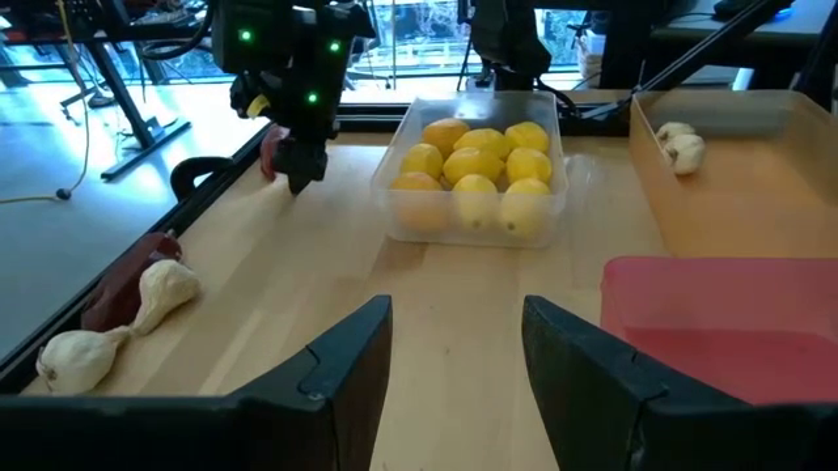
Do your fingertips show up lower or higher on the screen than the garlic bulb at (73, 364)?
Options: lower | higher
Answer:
higher
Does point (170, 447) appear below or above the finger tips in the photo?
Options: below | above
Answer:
below
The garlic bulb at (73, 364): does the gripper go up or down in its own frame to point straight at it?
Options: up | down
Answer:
down
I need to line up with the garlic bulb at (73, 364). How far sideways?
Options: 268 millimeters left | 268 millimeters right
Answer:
268 millimeters left
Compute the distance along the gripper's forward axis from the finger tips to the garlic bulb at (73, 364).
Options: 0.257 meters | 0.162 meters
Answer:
0.162 meters
